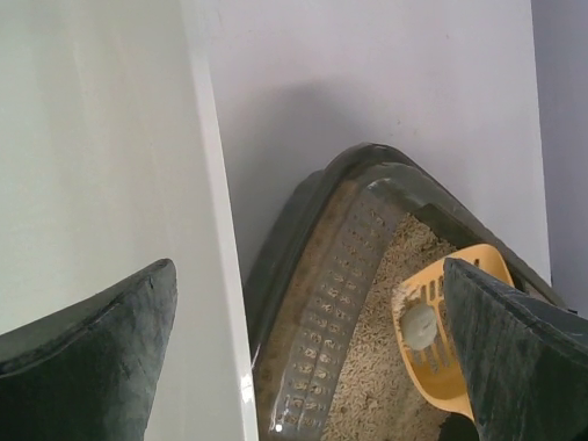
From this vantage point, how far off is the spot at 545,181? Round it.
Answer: 0.72 metres
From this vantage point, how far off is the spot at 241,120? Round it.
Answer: 0.32 metres
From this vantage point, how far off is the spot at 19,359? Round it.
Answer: 0.08 metres
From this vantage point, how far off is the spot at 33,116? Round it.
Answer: 0.24 metres
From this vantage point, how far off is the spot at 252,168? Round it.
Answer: 0.33 metres
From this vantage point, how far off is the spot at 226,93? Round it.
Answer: 0.31 metres
